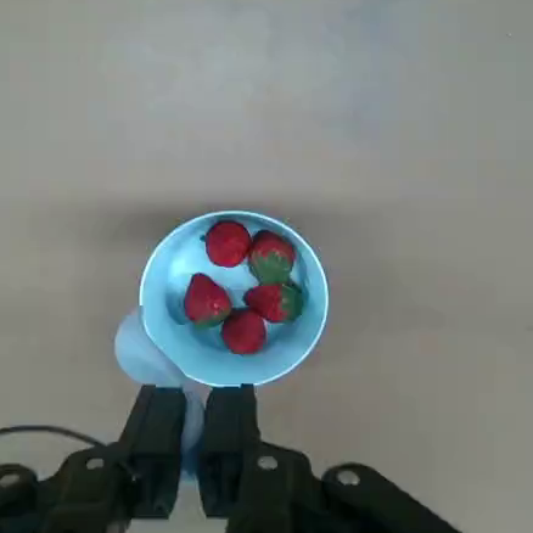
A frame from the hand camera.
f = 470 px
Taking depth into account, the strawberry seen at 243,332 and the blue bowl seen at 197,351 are 3.6 centimetres apart.
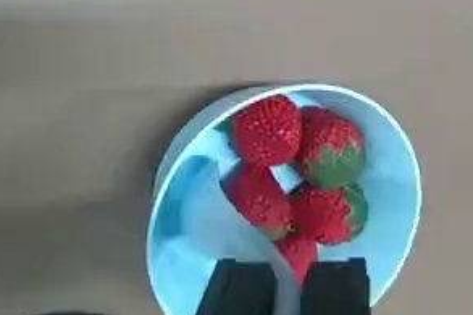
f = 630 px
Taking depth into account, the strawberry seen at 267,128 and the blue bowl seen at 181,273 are 6.5 centimetres apart.
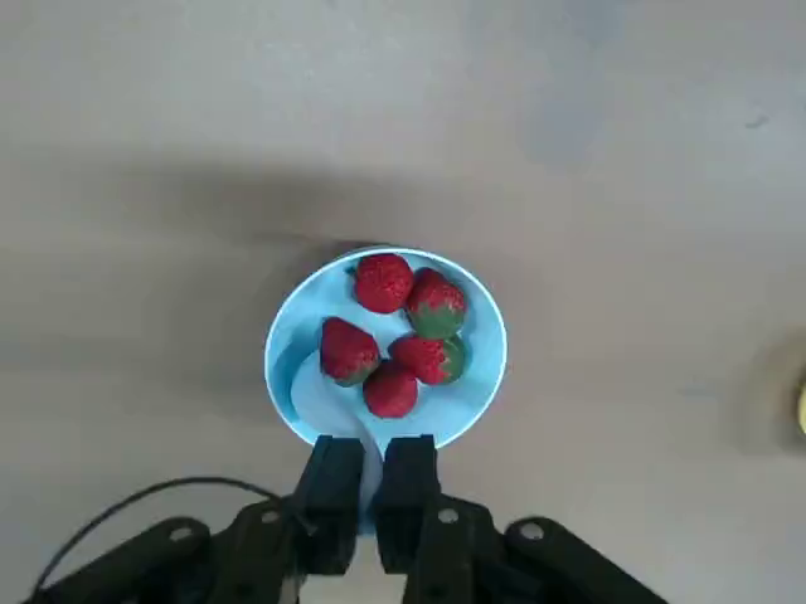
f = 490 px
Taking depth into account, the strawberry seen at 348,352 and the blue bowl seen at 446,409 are 6.5 centimetres apart.
